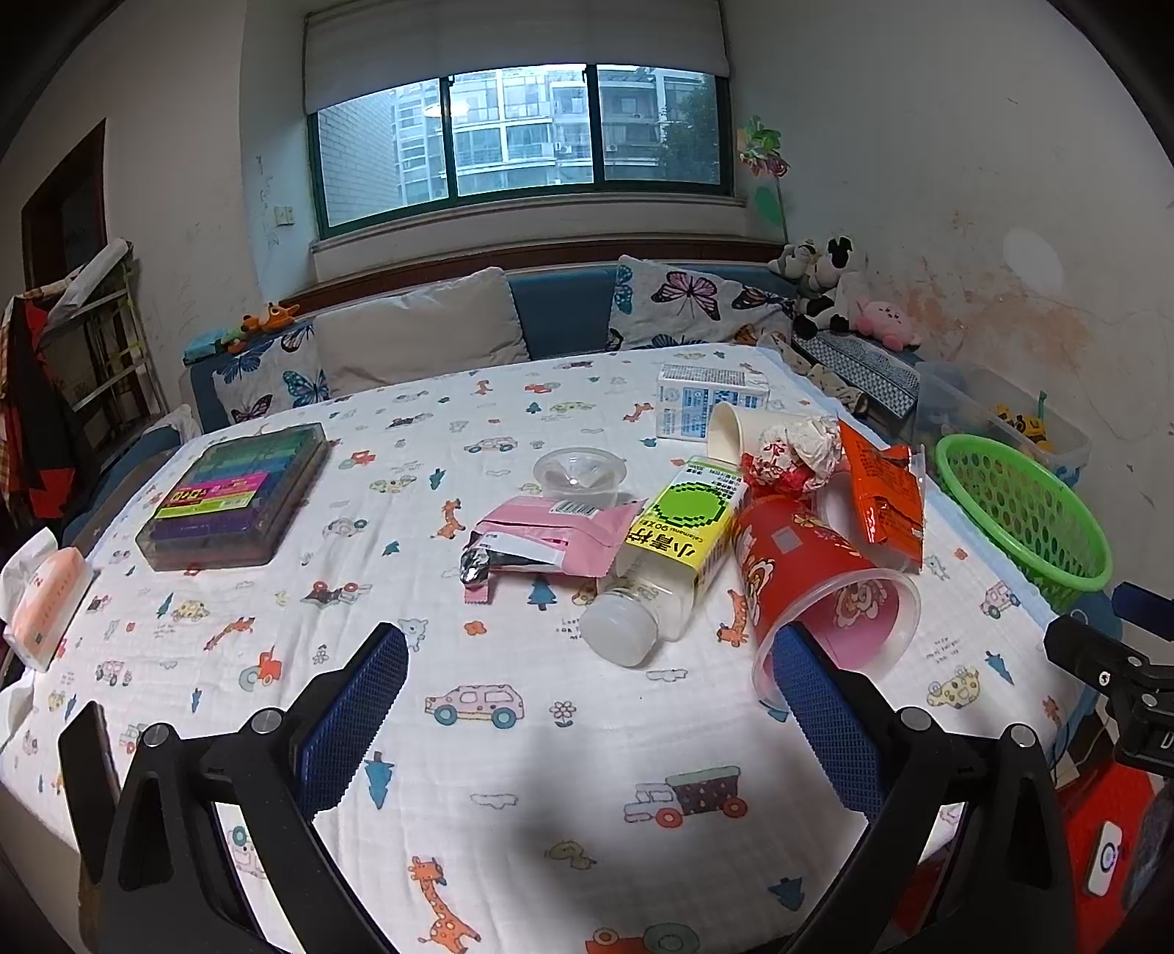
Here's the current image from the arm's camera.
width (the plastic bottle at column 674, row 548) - 53 millimeters
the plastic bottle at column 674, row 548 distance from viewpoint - 250 millimeters
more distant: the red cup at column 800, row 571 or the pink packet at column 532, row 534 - the pink packet
